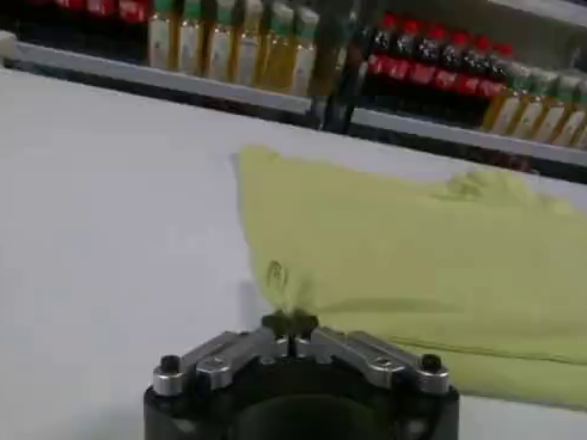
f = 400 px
Which one is closer up, the spot at <487, 41> or the spot at <575, 285>? spot at <575, 285>
Need depth of the spot at <500, 283> from the camera. Use inches. A rough figure will do. Leave out the unit. 13
How much distance separates the camera from the spot at <584, 267>, in inches? A rough figure will do. Leave out the unit. 15
The spot at <331, 66> from the spot at <575, 285>, distance, in inches? A rough figure will do. Leave out the unit. 30
Along the viewing direction, how far away is the spot at <331, 66>, in inches? A rough figure will do. Leave out the unit. 38
Estimate the distance from the camera to the spot at <5, 387>. Use inches. A rough figure will do. Leave out the unit. 6
Depth estimate for the spot at <414, 162>, please. Use inches. A rough figure will do. Leave out the unit. 22
Please compute the straight-line distance between the spot at <5, 387> and the spot at <500, 283>. Use inches. A rough figure will do. Leave out the unit. 13
